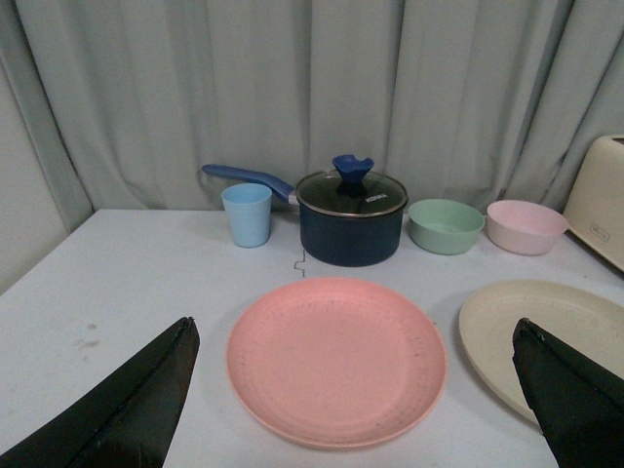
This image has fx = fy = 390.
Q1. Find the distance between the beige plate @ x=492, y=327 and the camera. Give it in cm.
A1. about 45.4 cm

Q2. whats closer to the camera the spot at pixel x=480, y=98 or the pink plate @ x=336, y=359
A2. the pink plate @ x=336, y=359

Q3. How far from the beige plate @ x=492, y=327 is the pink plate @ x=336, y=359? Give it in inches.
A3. about 7.4 in

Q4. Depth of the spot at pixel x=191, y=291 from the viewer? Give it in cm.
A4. about 53.6 cm

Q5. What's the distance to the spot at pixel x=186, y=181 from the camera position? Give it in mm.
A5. about 680 mm

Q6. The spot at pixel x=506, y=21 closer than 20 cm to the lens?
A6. no

